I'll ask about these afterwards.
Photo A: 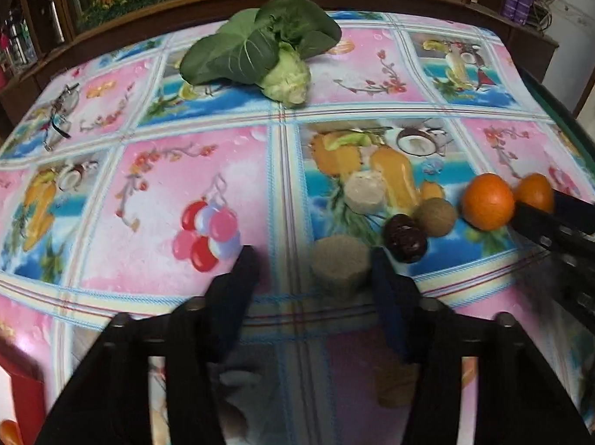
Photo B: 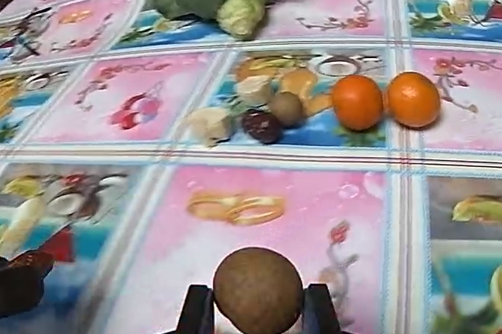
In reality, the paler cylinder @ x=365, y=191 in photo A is 2.1 cm wide.
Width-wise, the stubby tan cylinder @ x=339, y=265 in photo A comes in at 2.5 cm.
